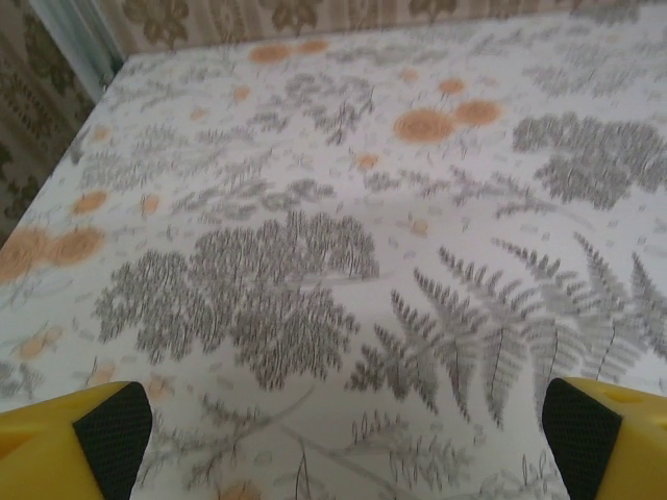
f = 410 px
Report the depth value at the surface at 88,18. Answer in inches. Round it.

It's about 16 in away.

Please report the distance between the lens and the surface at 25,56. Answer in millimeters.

Somewhere near 369 mm.

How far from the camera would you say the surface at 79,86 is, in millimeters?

It's about 429 mm away.

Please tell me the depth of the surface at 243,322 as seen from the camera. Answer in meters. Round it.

The surface at 243,322 sits about 0.21 m away.

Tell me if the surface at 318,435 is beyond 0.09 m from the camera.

yes

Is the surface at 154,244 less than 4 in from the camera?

no

